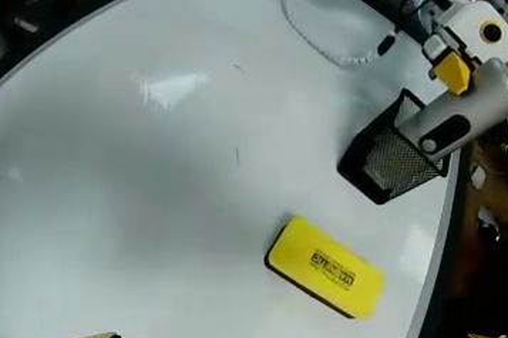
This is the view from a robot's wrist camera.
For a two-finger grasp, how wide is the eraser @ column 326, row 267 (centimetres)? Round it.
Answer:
6 centimetres
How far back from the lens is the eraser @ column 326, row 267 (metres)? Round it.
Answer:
0.26 metres
